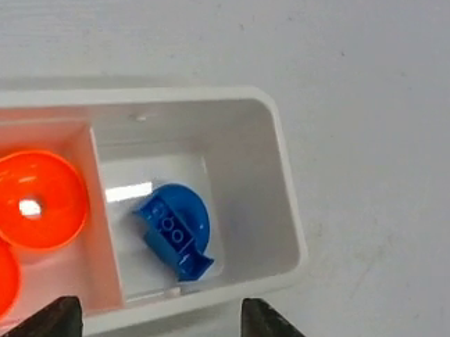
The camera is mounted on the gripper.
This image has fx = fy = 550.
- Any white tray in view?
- Yes.
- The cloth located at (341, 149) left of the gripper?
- Cloth not visible.
